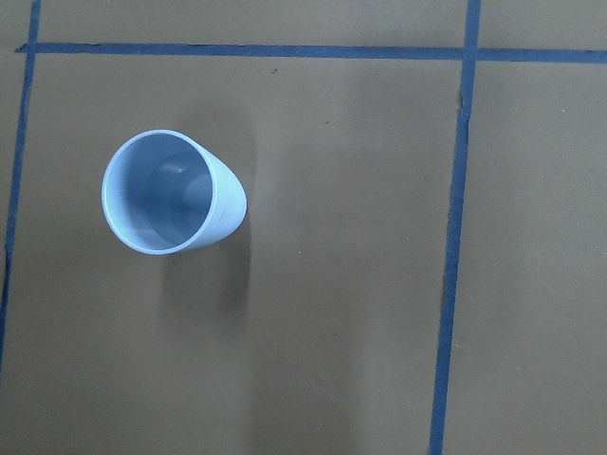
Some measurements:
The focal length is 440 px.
What's the depth of the spot at pixel (505, 325) in this frame (centimeters)?
=> 33.9 cm
Estimate the camera's range to the spot at pixel (562, 367). Give it in centimeters.
=> 33.2 cm
i need the depth for the spot at pixel (496, 257)
Give it in centimeters.
=> 34.3 cm
Find the depth of the spot at pixel (312, 230). Give it in centimeters.
=> 36.6 cm
Report the depth value at the spot at pixel (488, 337). Give it in centimeters.
=> 34.1 cm
Say the depth of the spot at pixel (89, 399). Give it in centimeters.
=> 39.3 cm
What's the depth to the spot at pixel (501, 152) (centimeters)?
=> 34.5 cm
what is distance between the spot at pixel (488, 337) and the spot at pixel (496, 257)
Give it in centimeters.
=> 6.3 cm
